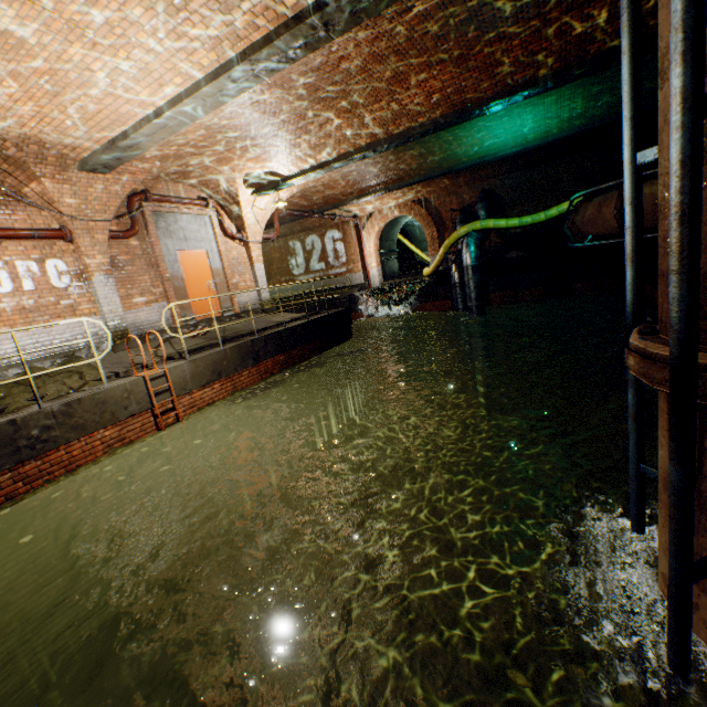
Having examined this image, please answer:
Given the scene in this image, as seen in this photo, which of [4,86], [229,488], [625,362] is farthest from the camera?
[229,488]

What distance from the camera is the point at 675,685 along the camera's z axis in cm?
189

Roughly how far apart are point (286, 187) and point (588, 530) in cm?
1151

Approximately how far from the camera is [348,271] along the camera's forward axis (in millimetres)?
21656

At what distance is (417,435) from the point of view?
13.7m

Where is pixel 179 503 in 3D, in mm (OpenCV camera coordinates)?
(-3780, 3252, 7680)

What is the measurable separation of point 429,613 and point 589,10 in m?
10.9

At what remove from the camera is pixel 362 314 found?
19.5 metres

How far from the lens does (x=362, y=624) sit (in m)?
6.69

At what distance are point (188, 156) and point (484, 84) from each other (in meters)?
6.95

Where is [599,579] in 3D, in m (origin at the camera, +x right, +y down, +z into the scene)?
(1.73, 1.59, 2.49)

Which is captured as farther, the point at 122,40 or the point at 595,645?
the point at 122,40

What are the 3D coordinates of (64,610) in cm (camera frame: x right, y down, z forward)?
(-478, 425, 585)

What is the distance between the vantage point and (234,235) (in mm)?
12078

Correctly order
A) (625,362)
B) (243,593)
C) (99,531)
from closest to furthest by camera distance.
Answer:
(625,362) < (99,531) < (243,593)

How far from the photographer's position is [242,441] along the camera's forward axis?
9.27 m

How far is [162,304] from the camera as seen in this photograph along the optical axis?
9.93 metres

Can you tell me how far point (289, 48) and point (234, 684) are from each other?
387 inches

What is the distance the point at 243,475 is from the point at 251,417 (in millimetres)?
1512

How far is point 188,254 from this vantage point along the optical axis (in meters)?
10.6

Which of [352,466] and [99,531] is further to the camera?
[352,466]

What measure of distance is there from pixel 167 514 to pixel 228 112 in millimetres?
8145

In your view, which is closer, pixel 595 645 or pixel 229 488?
pixel 595 645
